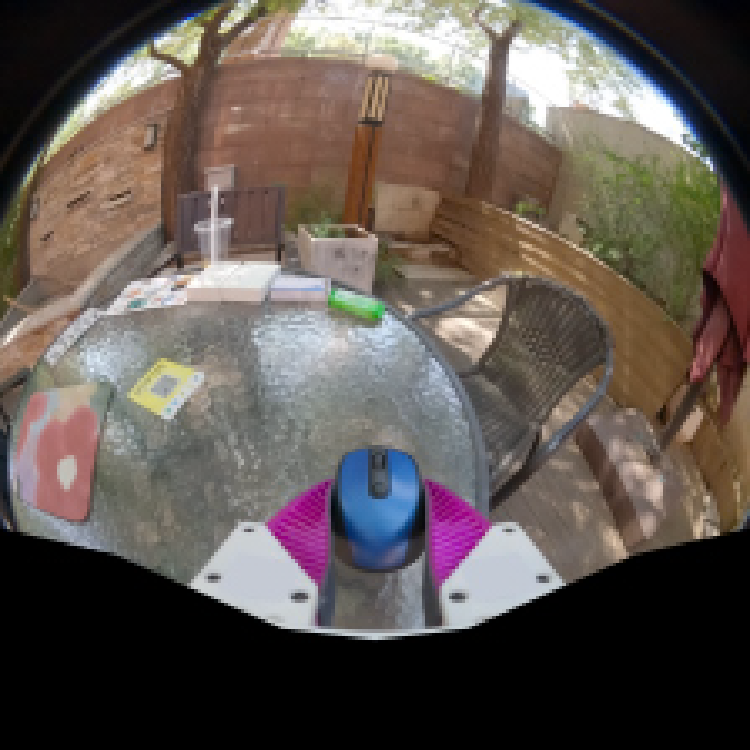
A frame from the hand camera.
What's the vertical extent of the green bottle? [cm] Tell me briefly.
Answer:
As it sits, the green bottle is 1.9 cm tall.
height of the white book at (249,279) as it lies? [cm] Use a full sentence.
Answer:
In this pose, the height of the white book at (249,279) is 2.8 cm.
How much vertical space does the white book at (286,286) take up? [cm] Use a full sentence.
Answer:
In this pose, the height of the white book at (286,286) is 1.9 cm.
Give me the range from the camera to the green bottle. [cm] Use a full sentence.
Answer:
Judging by eye, the green bottle is 46.3 cm from the camera.
